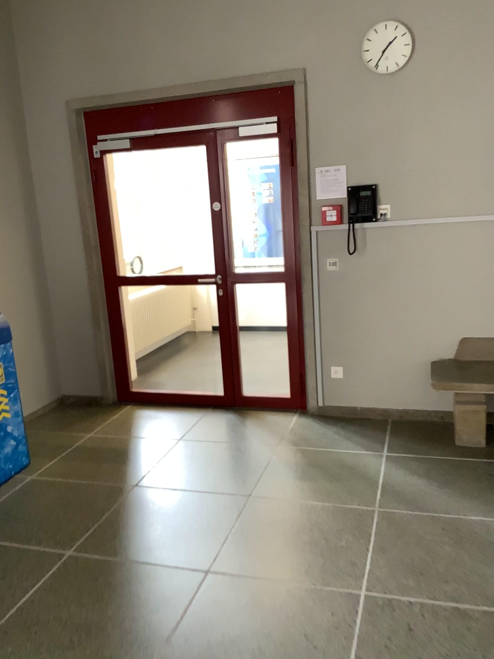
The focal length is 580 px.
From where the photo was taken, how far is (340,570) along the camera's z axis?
254 cm

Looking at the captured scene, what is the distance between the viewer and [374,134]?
385 centimetres

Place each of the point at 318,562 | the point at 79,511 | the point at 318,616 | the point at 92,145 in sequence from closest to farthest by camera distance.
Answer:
the point at 318,616 → the point at 318,562 → the point at 79,511 → the point at 92,145

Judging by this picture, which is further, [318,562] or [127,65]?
[127,65]

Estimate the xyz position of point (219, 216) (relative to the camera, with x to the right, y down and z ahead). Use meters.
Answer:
(-0.21, -0.86, 4.35)

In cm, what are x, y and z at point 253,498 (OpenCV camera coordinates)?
(4, 94, 323)

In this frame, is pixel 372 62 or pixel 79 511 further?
pixel 372 62

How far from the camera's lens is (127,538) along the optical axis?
9.48 feet

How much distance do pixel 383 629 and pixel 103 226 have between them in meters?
3.61

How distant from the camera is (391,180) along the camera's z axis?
3.90 m

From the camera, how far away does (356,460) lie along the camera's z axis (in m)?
3.60

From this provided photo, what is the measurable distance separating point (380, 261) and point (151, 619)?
272 centimetres

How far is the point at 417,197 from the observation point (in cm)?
387

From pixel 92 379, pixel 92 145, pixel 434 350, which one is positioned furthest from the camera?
pixel 92 379

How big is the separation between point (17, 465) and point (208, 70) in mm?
2988

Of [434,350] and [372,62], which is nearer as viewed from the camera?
[372,62]

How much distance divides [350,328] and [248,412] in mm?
1046

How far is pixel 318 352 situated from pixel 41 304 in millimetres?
2385

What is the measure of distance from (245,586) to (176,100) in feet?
10.9

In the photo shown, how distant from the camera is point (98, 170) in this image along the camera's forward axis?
459cm

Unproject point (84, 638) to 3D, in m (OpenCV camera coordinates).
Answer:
(-0.63, 1.20, 2.24)

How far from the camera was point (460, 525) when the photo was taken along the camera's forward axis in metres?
2.83

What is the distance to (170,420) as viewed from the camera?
4500 mm
